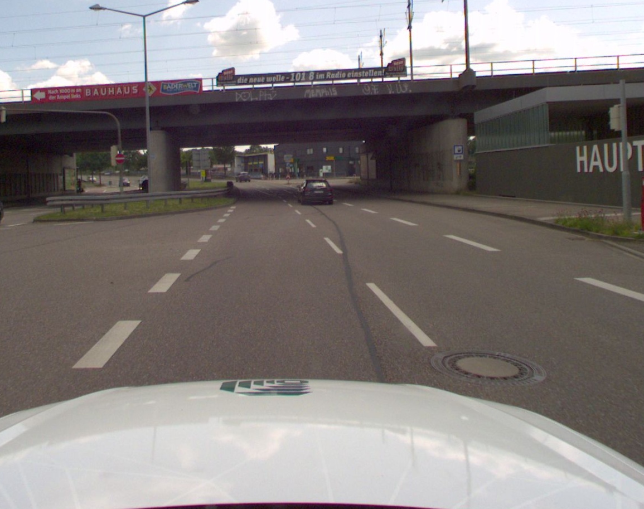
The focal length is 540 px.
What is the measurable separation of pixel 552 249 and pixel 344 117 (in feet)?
84.3

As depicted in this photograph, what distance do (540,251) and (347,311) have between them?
257 inches

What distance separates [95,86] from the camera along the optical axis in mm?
33375

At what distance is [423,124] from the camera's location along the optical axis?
4237 centimetres

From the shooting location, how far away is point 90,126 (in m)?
35.8

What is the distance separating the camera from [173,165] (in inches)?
1546

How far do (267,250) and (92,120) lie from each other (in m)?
29.8

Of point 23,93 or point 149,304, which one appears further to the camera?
point 23,93

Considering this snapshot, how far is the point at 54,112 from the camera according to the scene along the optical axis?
33595mm

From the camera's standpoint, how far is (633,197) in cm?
1390

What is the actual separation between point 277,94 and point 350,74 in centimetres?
473

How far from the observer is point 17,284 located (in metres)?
7.96

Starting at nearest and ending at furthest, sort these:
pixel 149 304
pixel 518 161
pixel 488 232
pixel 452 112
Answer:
pixel 149 304
pixel 488 232
pixel 518 161
pixel 452 112

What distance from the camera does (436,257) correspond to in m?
10.7

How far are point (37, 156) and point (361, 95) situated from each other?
3656cm

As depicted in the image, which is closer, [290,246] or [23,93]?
[290,246]

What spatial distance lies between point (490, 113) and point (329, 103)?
10403 mm

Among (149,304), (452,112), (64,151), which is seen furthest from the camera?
(64,151)

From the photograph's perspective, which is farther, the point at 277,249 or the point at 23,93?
the point at 23,93

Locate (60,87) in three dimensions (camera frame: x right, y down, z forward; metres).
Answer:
(-17.63, -10.92, 33.36)

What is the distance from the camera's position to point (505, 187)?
96.1 feet

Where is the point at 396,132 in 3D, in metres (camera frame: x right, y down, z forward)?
(6.44, -10.88, 48.97)

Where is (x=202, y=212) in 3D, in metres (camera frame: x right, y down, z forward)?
(-5.82, -1.97, 25.40)
